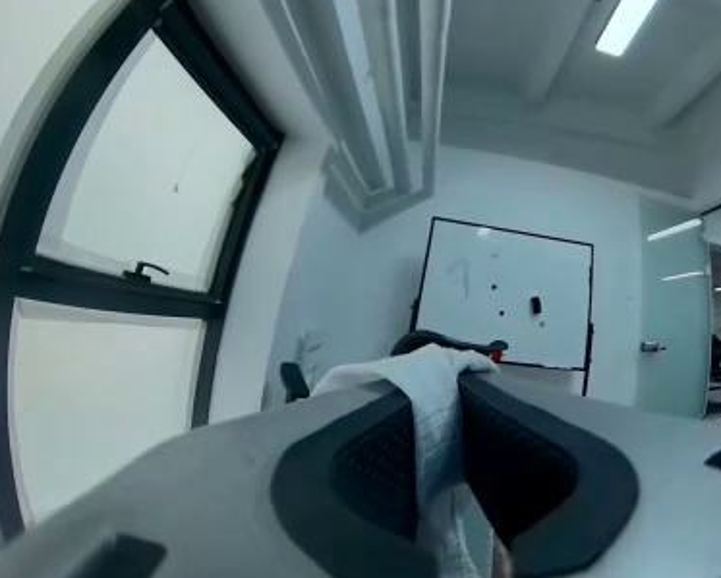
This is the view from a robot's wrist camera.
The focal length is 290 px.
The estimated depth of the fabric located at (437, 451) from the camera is 0.1 meters.
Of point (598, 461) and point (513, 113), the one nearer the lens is point (598, 461).
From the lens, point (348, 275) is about 2.3 meters away.
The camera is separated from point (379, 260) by 2.2 meters.
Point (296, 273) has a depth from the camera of 1.4 meters.
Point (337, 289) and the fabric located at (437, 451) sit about 2.0 meters from each other.
